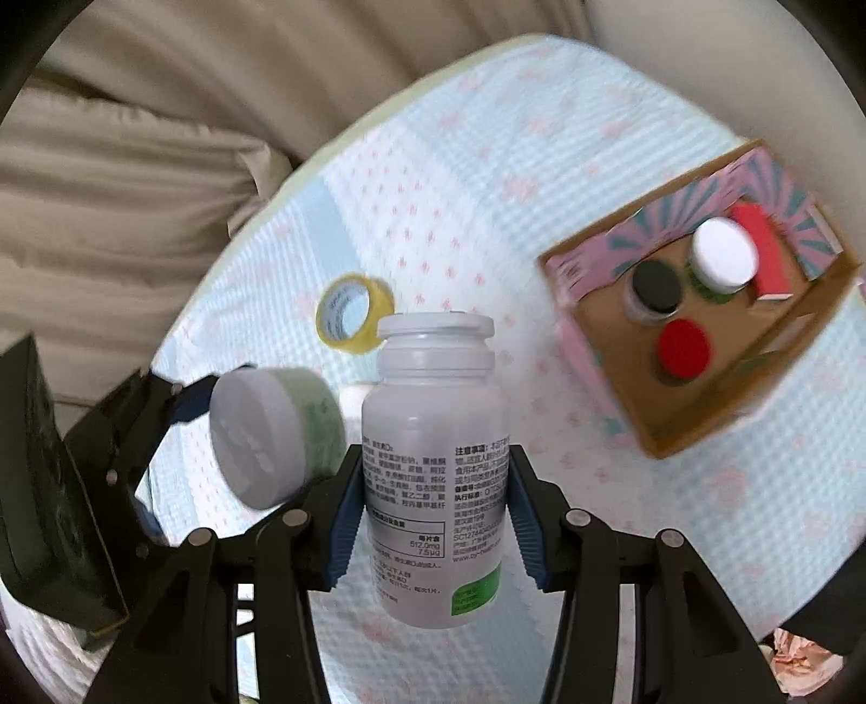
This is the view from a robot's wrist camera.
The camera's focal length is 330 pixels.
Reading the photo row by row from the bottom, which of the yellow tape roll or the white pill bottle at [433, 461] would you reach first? The white pill bottle.
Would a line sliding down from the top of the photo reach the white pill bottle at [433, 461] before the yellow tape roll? No.
